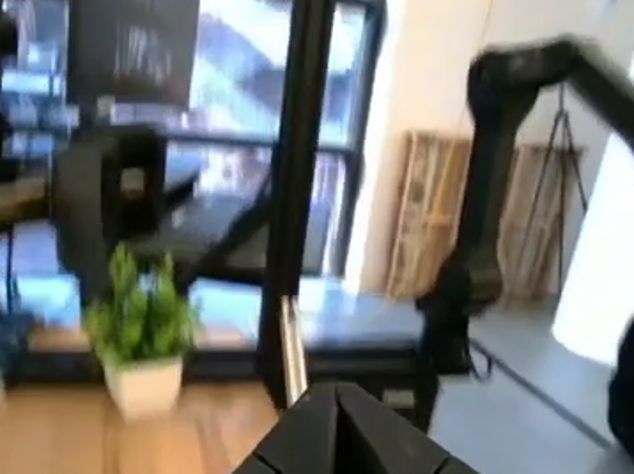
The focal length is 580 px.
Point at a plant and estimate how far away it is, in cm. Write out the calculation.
Pixel: (139, 321)
Opposite edges: (131, 255), (146, 360)
Size in pixels = √((146 − 131)² + (360 − 255)²) = 106 px
Physical size ≈ 10.9 cm
Distance = focal length × physical size ÷ size in pixels = 580 × 10.9 ÷ 106 = 59.6 cm
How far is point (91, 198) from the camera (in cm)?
23.8
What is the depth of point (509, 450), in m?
2.27
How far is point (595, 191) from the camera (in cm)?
326.4
